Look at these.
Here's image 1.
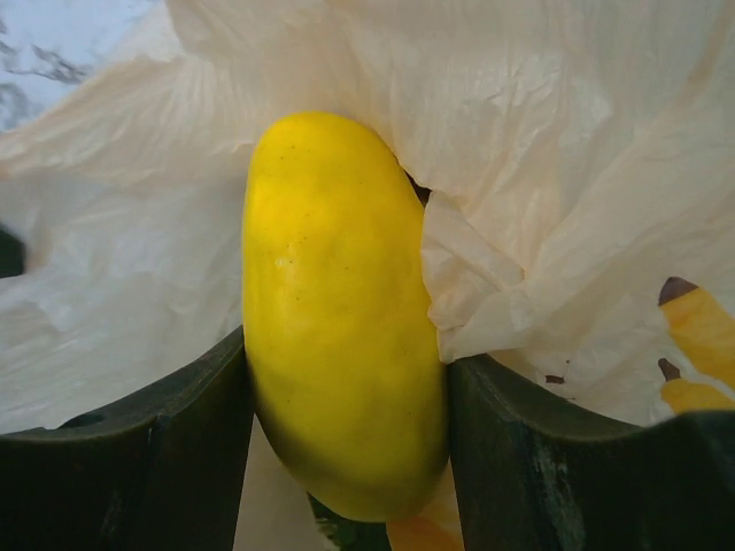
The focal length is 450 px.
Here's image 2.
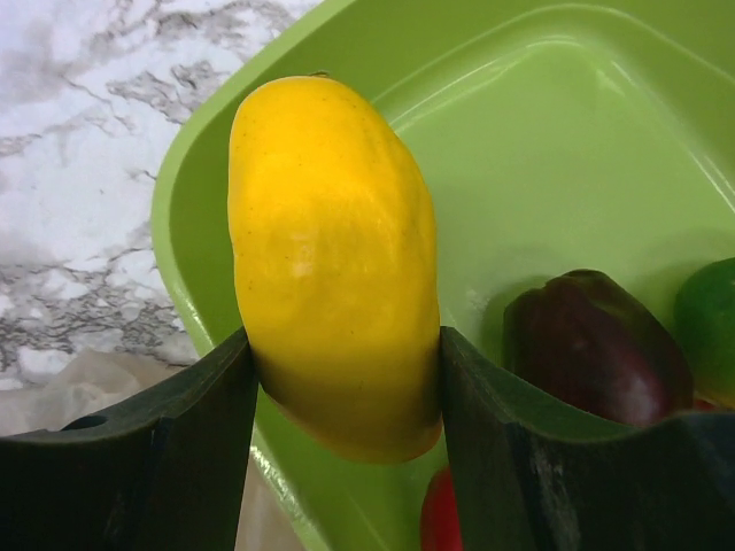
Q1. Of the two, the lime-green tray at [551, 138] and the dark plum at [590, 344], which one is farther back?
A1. the lime-green tray

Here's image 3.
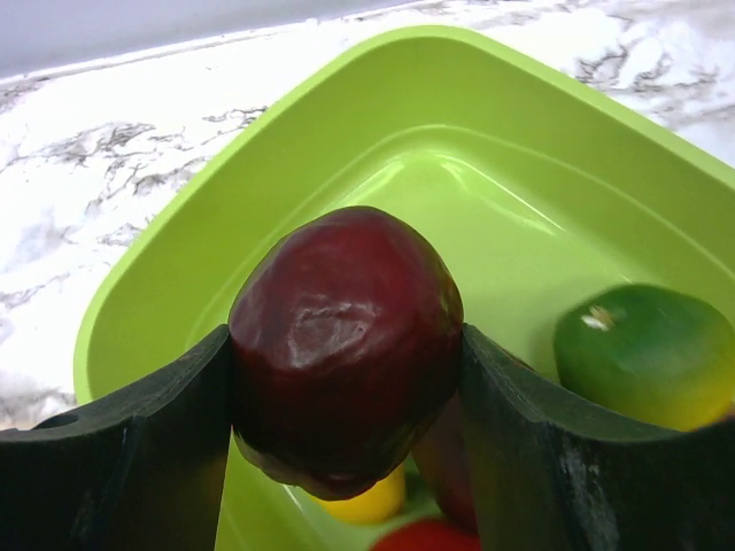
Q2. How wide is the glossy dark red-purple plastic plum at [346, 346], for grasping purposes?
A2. roughly 0.066 meters

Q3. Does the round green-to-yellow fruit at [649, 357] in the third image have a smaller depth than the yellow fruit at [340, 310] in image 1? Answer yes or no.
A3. no

